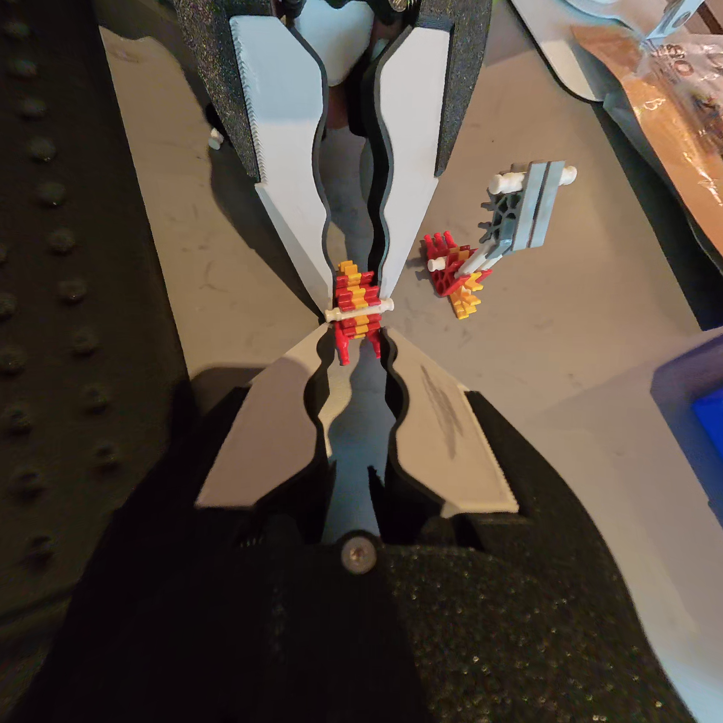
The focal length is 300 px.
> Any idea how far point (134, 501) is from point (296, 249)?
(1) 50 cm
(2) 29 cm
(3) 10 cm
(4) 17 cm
(3) 10 cm
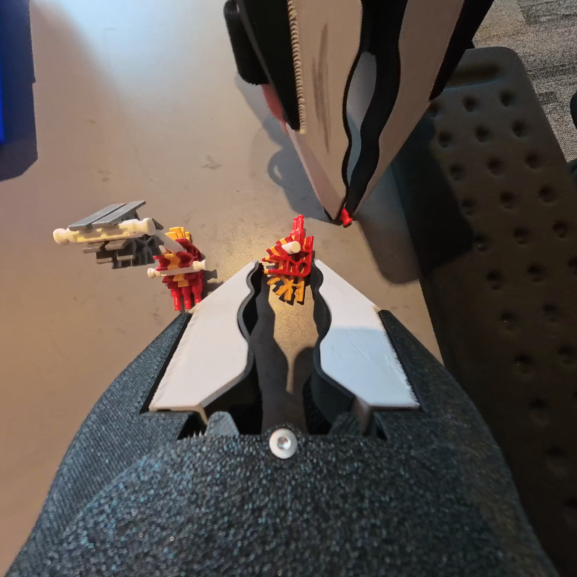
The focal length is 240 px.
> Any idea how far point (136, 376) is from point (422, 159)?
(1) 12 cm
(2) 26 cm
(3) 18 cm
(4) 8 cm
(3) 18 cm
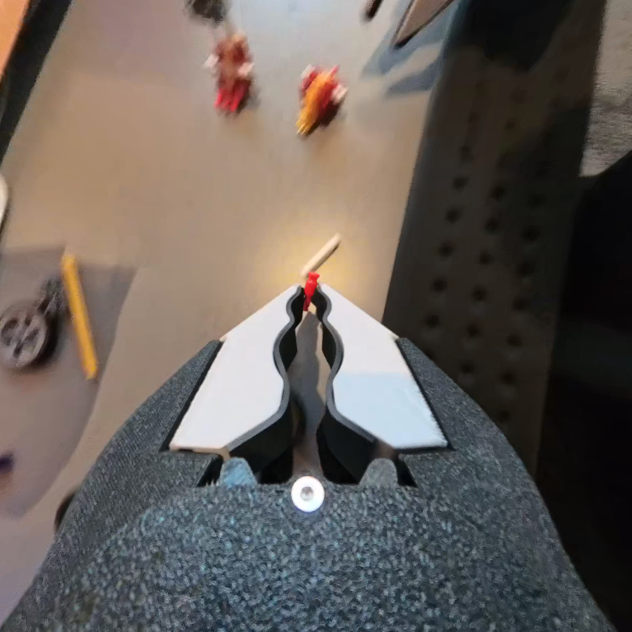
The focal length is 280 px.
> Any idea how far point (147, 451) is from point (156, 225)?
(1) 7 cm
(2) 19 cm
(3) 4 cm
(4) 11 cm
(2) 19 cm
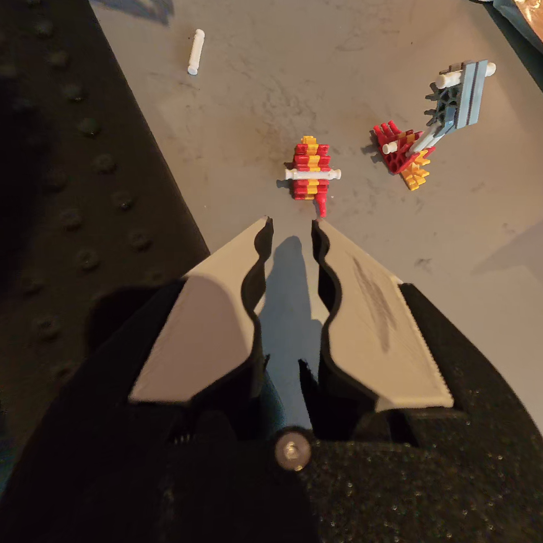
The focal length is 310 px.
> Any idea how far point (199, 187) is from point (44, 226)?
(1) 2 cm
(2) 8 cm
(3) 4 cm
(2) 8 cm
